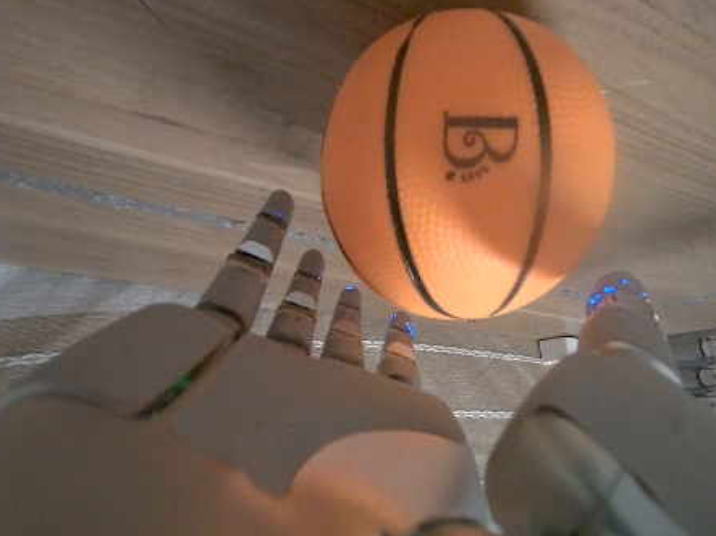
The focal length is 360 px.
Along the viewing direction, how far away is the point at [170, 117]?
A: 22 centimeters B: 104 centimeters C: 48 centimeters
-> A
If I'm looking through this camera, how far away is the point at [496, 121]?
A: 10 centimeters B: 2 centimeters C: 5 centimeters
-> A
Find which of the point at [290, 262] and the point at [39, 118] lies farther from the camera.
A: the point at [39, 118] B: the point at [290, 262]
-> B
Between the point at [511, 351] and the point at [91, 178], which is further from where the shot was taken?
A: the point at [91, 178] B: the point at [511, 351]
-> B
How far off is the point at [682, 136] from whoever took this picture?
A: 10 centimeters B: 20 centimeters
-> B
